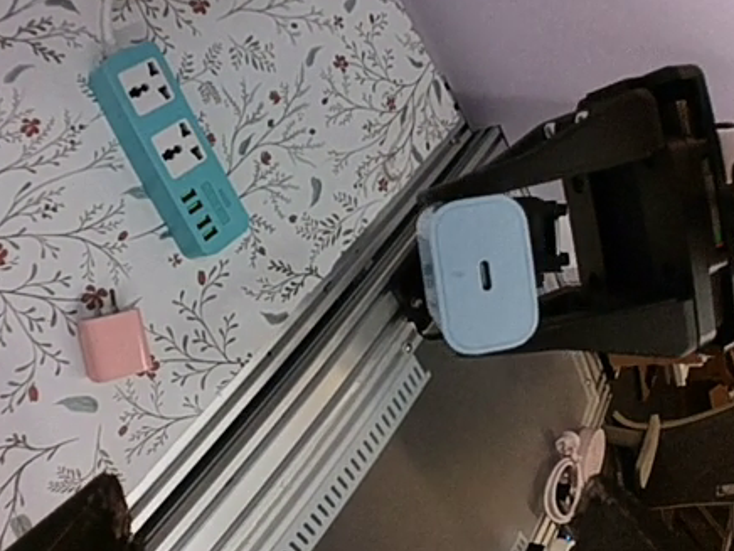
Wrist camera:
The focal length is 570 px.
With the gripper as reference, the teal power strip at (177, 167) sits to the left.
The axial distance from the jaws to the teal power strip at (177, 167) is 30.4 cm.
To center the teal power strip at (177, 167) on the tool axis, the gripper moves 12.2 cm left and 4.3 cm down.
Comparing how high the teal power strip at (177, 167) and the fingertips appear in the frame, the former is higher.
